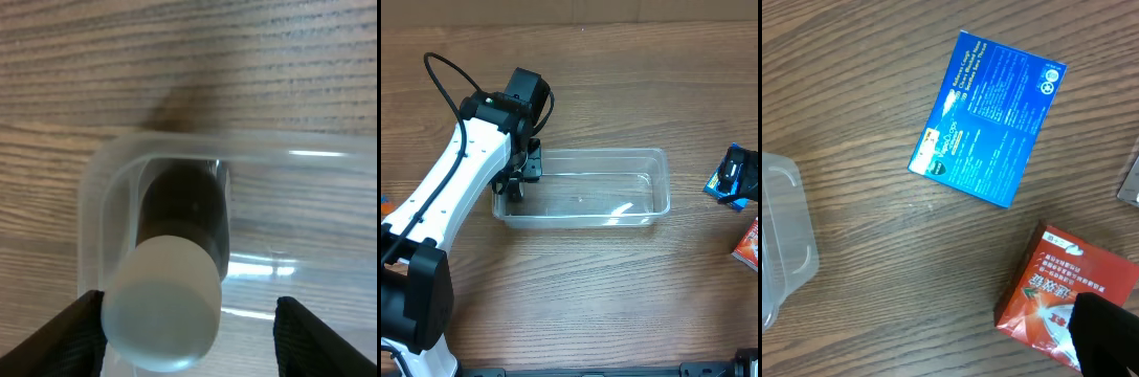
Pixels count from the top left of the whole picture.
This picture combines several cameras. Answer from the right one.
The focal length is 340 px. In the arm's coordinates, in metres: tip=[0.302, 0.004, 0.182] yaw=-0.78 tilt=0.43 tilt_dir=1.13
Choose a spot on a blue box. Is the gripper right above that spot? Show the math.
Blue box: at (986, 120)
Spot straight below the gripper: (941, 224)
Offset right in the image ~ 0.035 m
Offset up in the image ~ 0.081 m
Image right, in the arm's axes = (cos(yaw), sin(yaw)) = (cos(-0.78), sin(-0.78)) = (0.711, -0.703)
Image up, in the arm's axes = (-sin(yaw), cos(yaw)) = (0.703, 0.711)
Move = offset right * image right + offset up * image up = 0.035 * (0.711, -0.703) + 0.081 * (0.703, 0.711) = (0.082, 0.033) m
New position = tip + move = (0.302, 0.004) + (0.082, 0.033) = (0.384, 0.037) m
Length of the move = sqrt(0.082**2 + 0.033**2) = 0.088 m
Lined up (within 0.02 m)? 0.088 >= 0.02, so no
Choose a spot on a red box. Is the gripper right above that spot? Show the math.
Red box: at (1065, 293)
Spot straight below the gripper: (941, 224)
Offset right in the image ~ 0.091 m
Offset up in the image ~ -0.044 m
Image right, in the arm's axes = (cos(yaw), sin(yaw)) = (cos(-0.78), sin(-0.78)) = (0.711, -0.703)
Image up, in the arm's axes = (-sin(yaw), cos(yaw)) = (0.703, 0.711)
Move = offset right * image right + offset up * image up = 0.091 * (0.711, -0.703) + (-0.044) * (0.703, 0.711) = (0.034, -0.095) m
New position = tip + move = (0.302, 0.004) + (0.034, -0.095) = (0.336, -0.091) m
Length of the move = sqrt(0.034**2 + (-0.095)**2) = 0.101 m
Lined up (within 0.02 m)? 0.101 >= 0.02, so no
